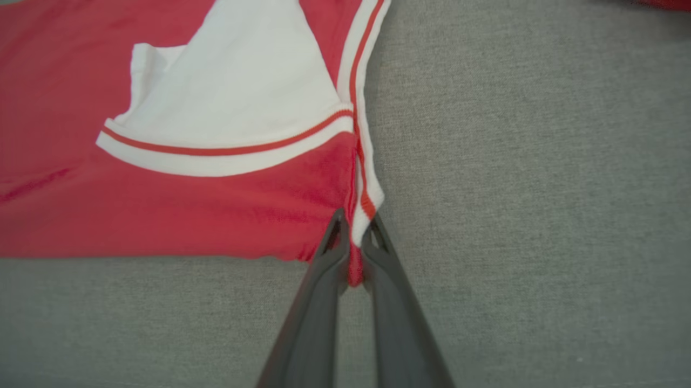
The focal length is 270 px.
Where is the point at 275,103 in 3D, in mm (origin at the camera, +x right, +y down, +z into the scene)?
(-39, -51, 154)

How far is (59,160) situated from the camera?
0.176m

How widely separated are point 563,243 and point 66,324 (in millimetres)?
296

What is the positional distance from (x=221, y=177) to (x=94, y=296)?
0.378 ft

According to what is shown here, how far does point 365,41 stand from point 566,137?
113 mm

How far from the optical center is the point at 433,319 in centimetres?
12.8

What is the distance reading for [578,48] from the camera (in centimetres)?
13.3

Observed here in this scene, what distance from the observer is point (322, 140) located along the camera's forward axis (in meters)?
0.144

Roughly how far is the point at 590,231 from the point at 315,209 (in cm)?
12.9

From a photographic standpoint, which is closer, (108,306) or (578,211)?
(578,211)

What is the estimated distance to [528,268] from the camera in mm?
122

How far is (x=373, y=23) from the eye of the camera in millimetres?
147

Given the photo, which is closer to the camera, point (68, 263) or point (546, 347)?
point (546, 347)

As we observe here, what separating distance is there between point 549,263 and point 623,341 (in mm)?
49

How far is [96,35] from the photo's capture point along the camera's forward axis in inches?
7.30

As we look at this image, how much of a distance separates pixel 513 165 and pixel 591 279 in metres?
0.062

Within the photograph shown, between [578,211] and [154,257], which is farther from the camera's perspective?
[154,257]

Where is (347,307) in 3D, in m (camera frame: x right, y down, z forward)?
(0.002, 0.058, 0.134)

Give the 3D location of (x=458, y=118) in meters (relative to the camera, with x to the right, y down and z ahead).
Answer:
(0.059, -0.038, 0.137)

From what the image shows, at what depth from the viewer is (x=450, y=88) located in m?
0.140

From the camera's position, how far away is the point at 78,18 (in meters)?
0.190
